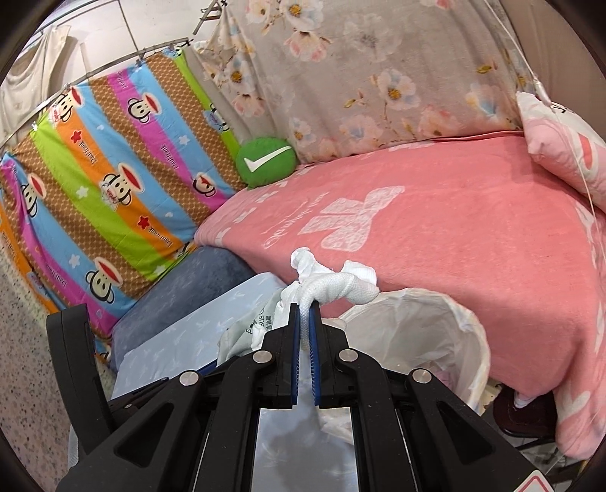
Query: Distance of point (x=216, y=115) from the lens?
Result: about 1129 mm
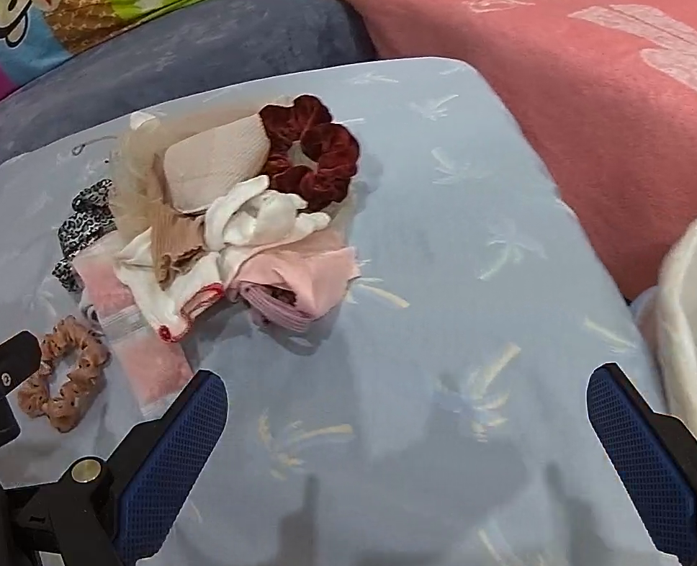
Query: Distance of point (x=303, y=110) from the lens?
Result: about 278 mm
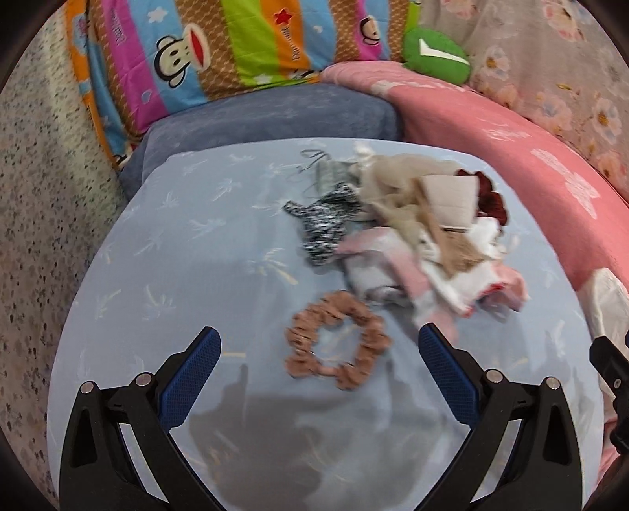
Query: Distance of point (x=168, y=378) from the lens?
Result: about 65 mm
